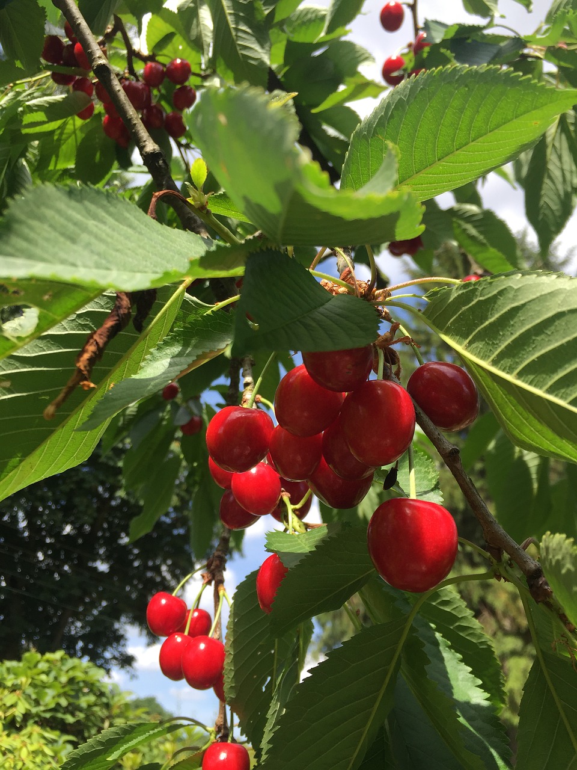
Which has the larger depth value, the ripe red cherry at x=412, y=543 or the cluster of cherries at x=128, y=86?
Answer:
the cluster of cherries
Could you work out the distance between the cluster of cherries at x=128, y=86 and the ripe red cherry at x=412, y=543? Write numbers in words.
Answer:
thirty-five centimetres
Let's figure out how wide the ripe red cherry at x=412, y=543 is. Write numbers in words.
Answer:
two centimetres
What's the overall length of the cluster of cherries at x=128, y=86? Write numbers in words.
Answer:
nine centimetres
